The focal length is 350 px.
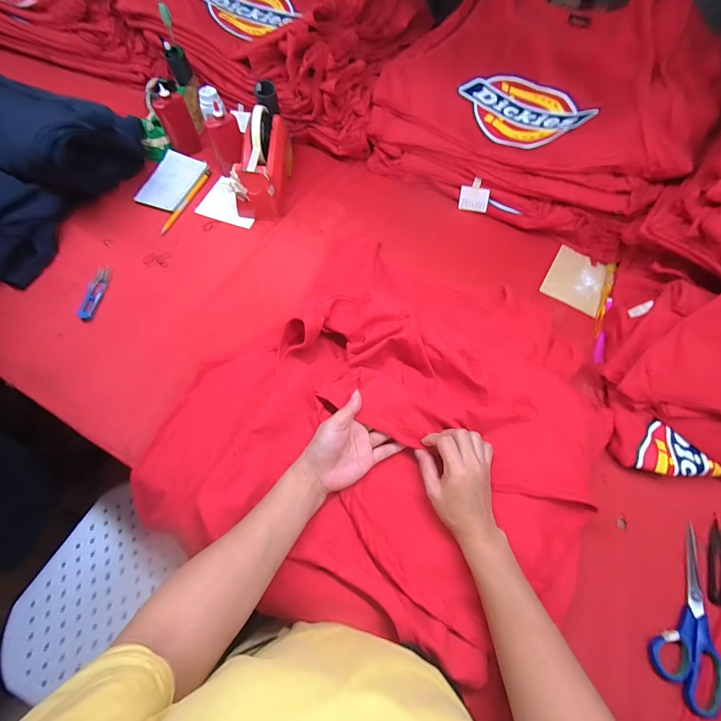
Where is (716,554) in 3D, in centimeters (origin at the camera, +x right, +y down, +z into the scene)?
(45.0, 24.6, 44.1)

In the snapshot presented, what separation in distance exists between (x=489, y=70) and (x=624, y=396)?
61.0cm

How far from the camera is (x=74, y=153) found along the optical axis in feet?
1.803

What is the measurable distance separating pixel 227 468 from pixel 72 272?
0.442 metres

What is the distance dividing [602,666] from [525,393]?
0.308m

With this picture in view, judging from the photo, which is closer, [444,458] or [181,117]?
[444,458]

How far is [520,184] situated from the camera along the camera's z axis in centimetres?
62.4

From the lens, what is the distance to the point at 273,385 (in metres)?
0.485

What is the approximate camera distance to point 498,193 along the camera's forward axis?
0.646 metres

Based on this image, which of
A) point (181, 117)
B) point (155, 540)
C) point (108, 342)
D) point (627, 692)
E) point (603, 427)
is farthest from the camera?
point (181, 117)

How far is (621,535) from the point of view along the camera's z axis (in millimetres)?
443

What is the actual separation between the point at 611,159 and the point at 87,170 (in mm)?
847

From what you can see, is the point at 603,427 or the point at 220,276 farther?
the point at 220,276

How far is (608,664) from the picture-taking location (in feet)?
1.261

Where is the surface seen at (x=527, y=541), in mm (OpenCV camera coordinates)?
(196, 212, 408)

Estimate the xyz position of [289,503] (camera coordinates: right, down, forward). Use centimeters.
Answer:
(-7.9, 15.7, 38.4)

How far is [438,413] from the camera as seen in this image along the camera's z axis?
45.3cm

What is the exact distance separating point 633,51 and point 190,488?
37.21 inches

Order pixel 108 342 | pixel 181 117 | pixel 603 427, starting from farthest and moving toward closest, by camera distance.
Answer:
pixel 181 117, pixel 108 342, pixel 603 427

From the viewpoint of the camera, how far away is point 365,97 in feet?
2.170

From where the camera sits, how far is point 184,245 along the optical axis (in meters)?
0.622

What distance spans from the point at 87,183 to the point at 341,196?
0.440 m

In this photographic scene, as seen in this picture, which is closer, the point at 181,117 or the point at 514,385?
the point at 514,385
